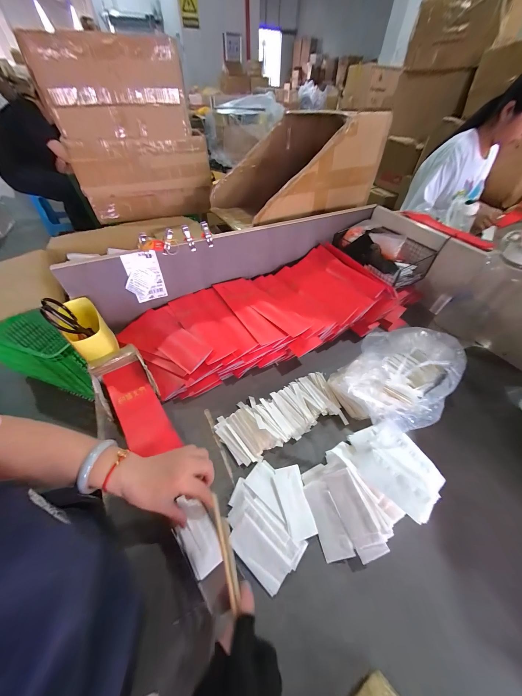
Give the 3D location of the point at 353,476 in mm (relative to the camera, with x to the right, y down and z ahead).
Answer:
(149, 207, 368)

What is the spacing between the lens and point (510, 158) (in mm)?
1173

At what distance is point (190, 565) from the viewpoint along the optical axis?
12.92 inches

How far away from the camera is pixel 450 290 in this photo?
0.65m

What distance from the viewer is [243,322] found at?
565 millimetres

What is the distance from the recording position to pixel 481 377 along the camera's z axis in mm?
571

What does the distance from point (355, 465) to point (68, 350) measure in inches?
41.55

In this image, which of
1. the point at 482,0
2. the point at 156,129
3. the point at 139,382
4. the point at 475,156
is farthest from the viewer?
the point at 482,0

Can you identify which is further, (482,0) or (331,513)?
(482,0)

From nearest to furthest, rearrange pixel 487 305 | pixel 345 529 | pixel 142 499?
pixel 142 499 → pixel 345 529 → pixel 487 305

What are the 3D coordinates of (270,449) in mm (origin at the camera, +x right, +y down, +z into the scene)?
(18, 196, 440)

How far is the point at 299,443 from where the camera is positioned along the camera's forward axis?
1.490 ft

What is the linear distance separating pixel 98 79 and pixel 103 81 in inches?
0.59

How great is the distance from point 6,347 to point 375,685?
1394mm

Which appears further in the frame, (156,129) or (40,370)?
(40,370)

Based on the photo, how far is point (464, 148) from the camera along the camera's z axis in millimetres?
1014

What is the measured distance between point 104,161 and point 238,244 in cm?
74.9

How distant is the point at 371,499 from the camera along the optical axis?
351mm

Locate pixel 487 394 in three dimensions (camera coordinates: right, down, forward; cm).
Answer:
(54.1, 11.1, 54.5)

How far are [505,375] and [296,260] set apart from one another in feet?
2.08

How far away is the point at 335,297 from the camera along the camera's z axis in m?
0.62

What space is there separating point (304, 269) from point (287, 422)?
1.522ft

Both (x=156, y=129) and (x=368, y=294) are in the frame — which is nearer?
(x=368, y=294)
